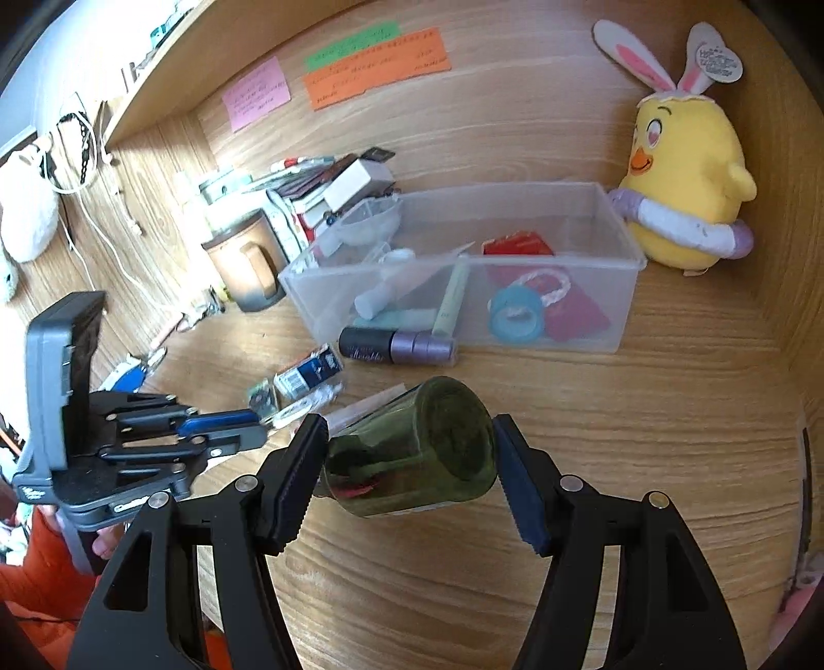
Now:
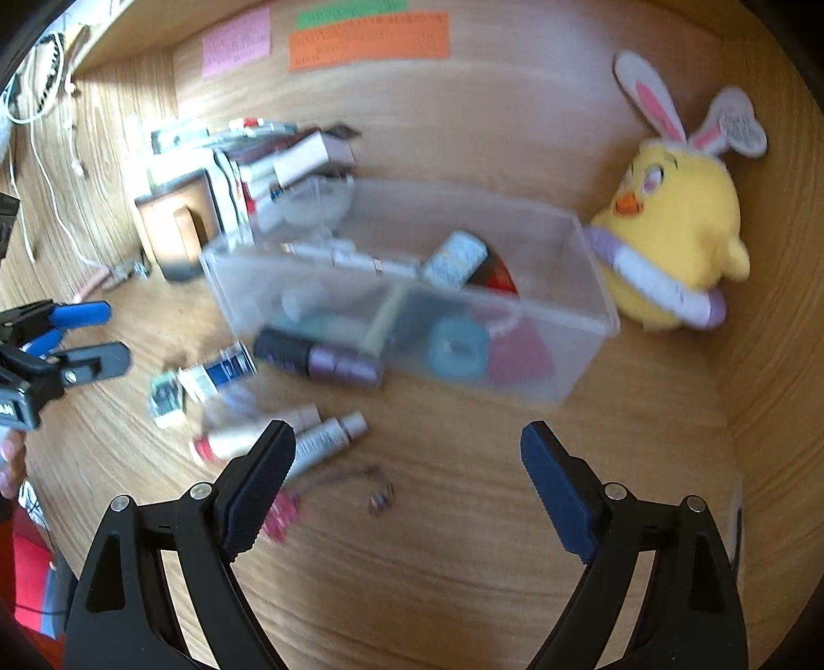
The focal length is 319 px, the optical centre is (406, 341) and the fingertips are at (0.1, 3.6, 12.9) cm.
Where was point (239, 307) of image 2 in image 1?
[320, 317]
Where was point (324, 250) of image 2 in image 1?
[385, 260]
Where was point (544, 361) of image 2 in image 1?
[595, 314]
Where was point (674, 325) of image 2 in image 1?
[709, 263]
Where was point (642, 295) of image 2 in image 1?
[669, 238]
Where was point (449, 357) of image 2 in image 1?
[511, 325]
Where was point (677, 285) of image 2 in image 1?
[698, 222]
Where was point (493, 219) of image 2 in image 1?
[528, 206]
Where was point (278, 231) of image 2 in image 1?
[339, 253]
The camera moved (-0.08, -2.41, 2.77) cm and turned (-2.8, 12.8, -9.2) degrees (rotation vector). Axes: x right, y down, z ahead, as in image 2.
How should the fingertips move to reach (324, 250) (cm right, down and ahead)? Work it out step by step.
In image 1: (385, 260)
Lens distortion: small
Without the rotation = (385, 260) rotated by (2.8, -12.8, 9.2) degrees = (326, 232)
Disparity in y = 232 - 250 = -18 px
Pixels from centre = 232 - 341 = -109 px
Depth = (focal length × move down - pixels from centre × move ahead) / disparity = (319 × (-2.41) - (-109) × 2.77) / (-18) = (-768.79 - (-301.93)) / (-18) = -466.86 / (-18) = 25.9 cm
Right of the camera ≈ -7.1 cm
Down from the camera ≈ -7.8 cm
From the fingertips = (right, down, depth) - fingertips = (-7.1, -7.8, 25.9) - (0.1, 3.6, 12.9) = (-7.2, -11.4, 13.0) cm
Would closing now pinch that exact spot? no
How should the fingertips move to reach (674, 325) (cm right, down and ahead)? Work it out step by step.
In image 1: (709, 263)
Lens distortion: too large to triangulate
Depth by eye ≈ 20.5 cm
Right of the camera ≈ 23.5 cm
Down from the camera ≈ -1.4 cm
From the fingertips = (right, down, depth) - fingertips = (23.5, -1.4, 20.5) - (0.1, 3.6, 12.9) = (23.4, -5.0, 7.6) cm
Would closing now pinch that exact spot? no
